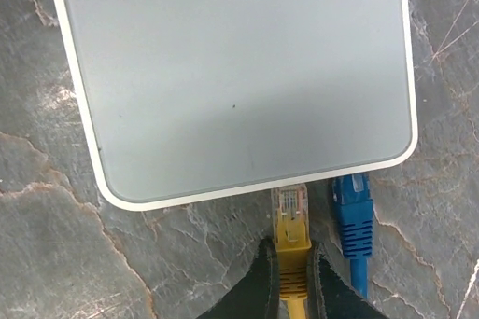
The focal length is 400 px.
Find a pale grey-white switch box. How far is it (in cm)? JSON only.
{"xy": [243, 72], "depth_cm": 11.9}
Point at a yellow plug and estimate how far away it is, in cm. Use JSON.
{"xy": [289, 196], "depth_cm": 13.0}
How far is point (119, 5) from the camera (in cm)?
10.8
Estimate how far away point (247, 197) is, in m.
0.149
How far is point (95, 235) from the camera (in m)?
0.137
